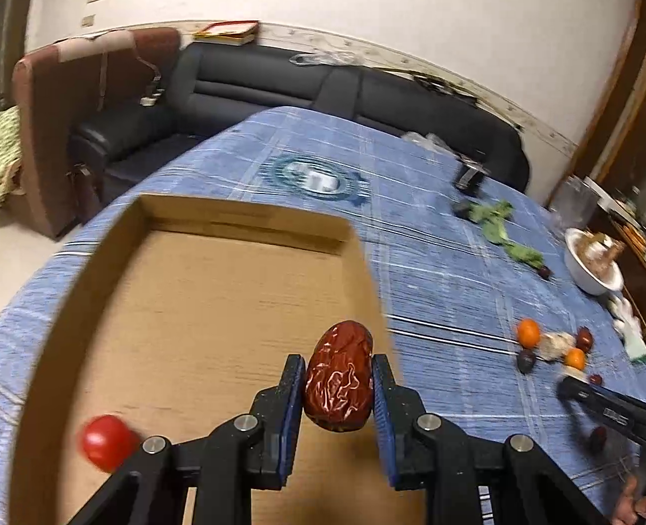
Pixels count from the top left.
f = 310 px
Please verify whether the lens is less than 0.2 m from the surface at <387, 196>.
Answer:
Nope.
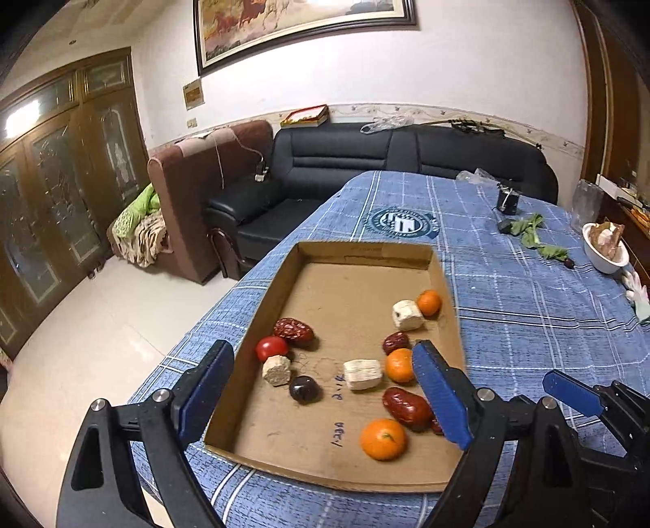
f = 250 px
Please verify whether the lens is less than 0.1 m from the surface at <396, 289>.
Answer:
Nope.
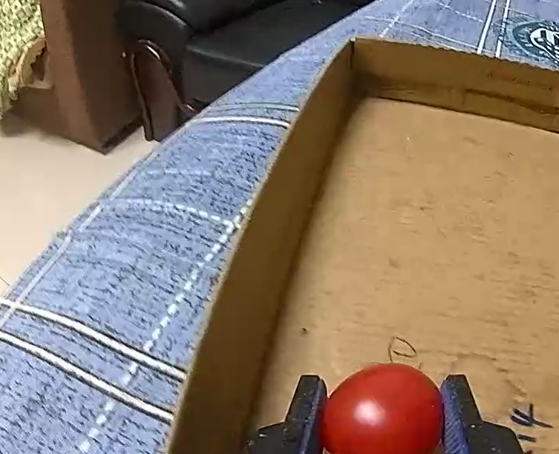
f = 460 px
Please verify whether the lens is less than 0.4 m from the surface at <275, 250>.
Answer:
Yep.
